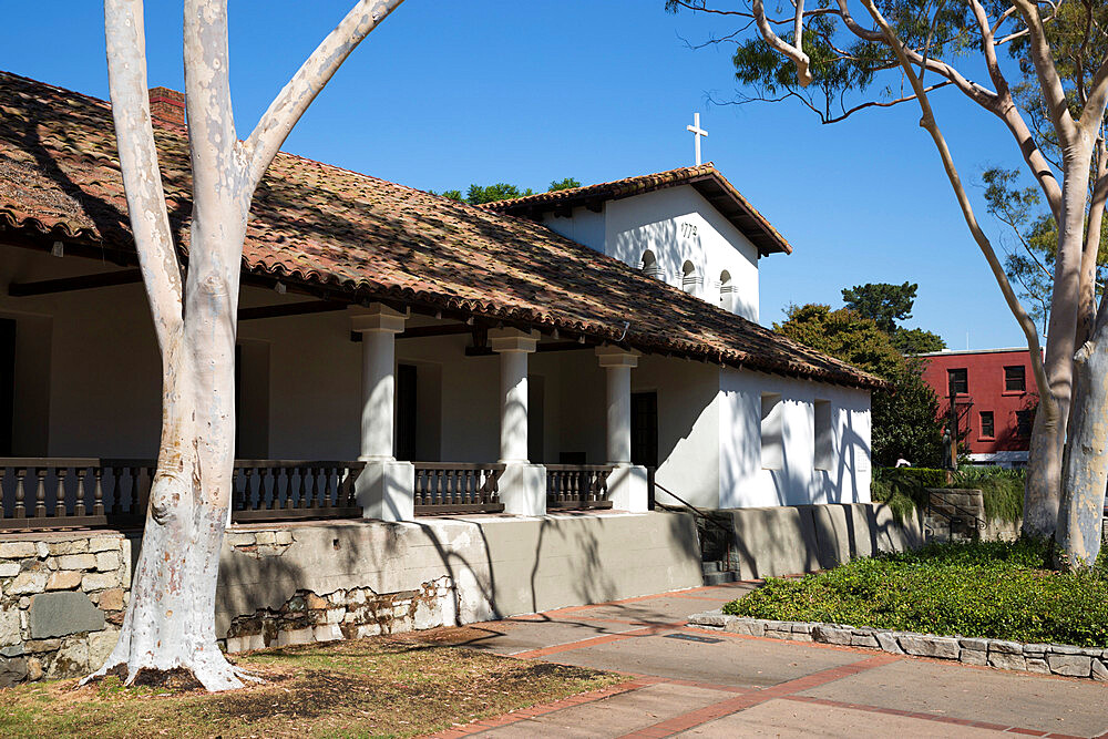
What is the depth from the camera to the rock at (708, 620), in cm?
1138.3
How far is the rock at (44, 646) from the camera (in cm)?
780.5
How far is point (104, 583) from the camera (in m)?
8.258
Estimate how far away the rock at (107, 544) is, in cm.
835.9
